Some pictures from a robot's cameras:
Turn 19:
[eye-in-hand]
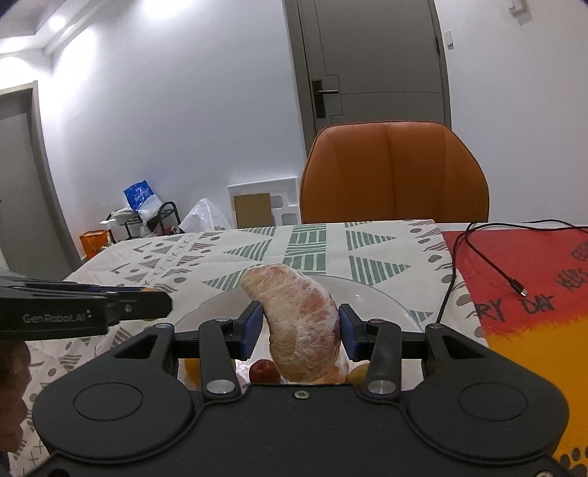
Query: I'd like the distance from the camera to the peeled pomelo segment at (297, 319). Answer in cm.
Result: Maybe 12.2 centimeters.
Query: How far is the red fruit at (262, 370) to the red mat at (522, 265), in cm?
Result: That's roughly 34.0 centimeters.
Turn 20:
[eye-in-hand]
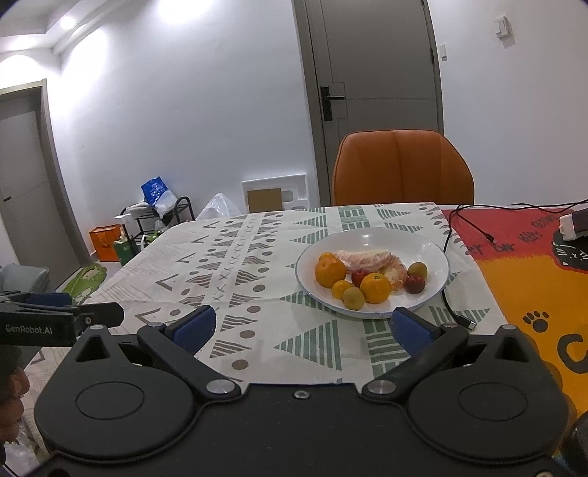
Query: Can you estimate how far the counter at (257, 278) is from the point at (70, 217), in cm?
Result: That's roughly 272.5 centimeters.
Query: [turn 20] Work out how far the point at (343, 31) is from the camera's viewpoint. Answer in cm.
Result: It's about 134.6 centimeters away.
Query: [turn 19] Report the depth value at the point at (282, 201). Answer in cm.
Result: 169.9 centimeters.
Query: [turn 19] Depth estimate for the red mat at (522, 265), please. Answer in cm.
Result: That's 27.6 centimeters.
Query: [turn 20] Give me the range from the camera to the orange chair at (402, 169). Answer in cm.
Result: 83.7 centimeters.
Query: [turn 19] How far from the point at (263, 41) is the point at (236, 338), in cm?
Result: Estimated: 171.9 centimeters.
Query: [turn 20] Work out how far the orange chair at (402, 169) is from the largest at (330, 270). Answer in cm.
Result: About 62.9 centimeters.
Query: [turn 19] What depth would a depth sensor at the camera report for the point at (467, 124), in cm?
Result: The point at (467, 124) sits about 112.4 centimeters away.
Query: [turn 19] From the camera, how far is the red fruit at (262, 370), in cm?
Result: Maybe 17.9 centimeters.
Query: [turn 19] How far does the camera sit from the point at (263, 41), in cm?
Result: It's roughly 128.8 centimeters from the lens.
